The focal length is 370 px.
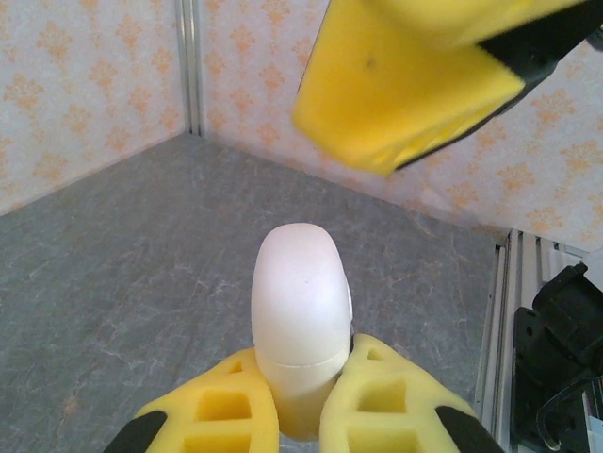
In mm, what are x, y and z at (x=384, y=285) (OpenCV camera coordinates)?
(126, 83, 533)

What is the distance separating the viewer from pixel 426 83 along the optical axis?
0.080 m

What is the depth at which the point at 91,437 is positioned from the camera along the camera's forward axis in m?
0.336

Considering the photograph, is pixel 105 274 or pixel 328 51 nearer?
pixel 328 51

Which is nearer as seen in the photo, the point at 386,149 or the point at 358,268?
the point at 386,149

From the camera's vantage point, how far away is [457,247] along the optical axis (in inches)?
24.46

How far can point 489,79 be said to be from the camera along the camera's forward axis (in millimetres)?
87

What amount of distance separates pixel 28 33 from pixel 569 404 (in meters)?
0.841

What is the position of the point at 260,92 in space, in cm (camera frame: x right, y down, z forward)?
(-7.8, -28.7, 78.6)

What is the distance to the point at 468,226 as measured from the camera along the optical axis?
721mm

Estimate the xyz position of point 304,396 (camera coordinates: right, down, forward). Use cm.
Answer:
(0.2, 3.3, 7.3)

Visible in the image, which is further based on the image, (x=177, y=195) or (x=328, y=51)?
(x=177, y=195)

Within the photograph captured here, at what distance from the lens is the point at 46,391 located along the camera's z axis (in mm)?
365

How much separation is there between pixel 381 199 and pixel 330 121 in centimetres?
67.0

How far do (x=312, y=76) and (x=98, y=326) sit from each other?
1.480 feet

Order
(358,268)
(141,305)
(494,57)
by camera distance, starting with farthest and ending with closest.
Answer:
(358,268) → (141,305) → (494,57)

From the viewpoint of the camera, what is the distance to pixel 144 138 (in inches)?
31.19

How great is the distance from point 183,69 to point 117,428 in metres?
0.716

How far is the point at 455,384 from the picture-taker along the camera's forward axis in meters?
0.417

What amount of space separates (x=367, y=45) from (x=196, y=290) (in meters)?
0.454

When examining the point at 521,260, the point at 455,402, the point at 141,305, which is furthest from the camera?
the point at 521,260

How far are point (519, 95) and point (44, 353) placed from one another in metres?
0.478

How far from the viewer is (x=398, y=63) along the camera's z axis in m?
0.079
